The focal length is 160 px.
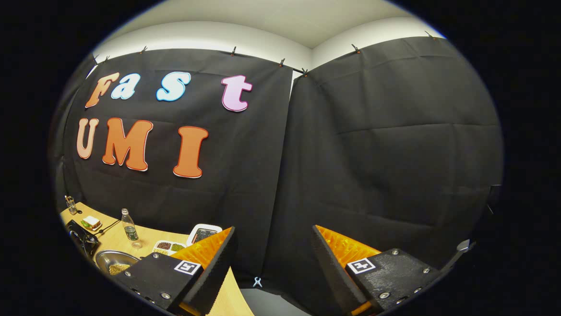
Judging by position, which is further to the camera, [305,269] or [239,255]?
[239,255]

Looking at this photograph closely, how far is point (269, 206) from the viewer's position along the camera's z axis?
93.1 cm

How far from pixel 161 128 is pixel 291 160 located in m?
0.802

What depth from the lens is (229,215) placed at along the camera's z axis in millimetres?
837

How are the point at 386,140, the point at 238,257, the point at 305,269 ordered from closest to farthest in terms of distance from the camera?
the point at 386,140
the point at 305,269
the point at 238,257

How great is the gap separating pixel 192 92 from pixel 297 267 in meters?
1.336

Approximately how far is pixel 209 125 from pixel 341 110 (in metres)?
0.710

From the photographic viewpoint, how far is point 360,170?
1.852ft

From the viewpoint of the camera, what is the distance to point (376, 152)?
19.90 inches

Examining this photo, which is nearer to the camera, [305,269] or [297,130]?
[305,269]

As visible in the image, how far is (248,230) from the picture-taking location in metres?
0.873

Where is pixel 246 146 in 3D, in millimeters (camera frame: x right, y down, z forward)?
(-199, -77, 895)

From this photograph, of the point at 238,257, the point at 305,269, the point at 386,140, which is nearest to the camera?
the point at 386,140

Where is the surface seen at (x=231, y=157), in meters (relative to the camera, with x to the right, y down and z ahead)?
(-0.282, -0.002, 0.854)

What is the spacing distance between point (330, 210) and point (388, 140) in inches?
16.66

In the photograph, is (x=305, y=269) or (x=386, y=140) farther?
(x=305, y=269)

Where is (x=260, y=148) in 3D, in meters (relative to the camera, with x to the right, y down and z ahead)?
(-0.118, -0.068, 0.918)

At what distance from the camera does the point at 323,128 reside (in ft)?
2.669

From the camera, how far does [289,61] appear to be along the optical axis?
1.904 m

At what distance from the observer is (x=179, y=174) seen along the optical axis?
70.1 cm

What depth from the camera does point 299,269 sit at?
679 millimetres

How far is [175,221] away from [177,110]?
0.723 meters

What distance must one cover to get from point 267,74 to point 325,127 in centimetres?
62.8
